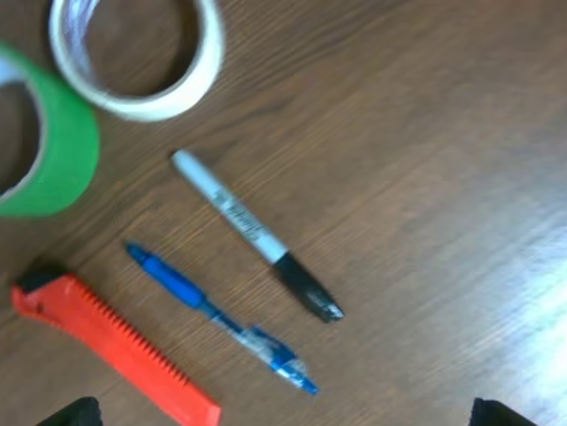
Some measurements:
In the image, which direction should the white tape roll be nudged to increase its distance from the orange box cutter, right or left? Right.
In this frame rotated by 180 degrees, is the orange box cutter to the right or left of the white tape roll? Right.
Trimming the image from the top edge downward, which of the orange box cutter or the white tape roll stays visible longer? The orange box cutter.
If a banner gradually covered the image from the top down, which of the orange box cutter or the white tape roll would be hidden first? The white tape roll.
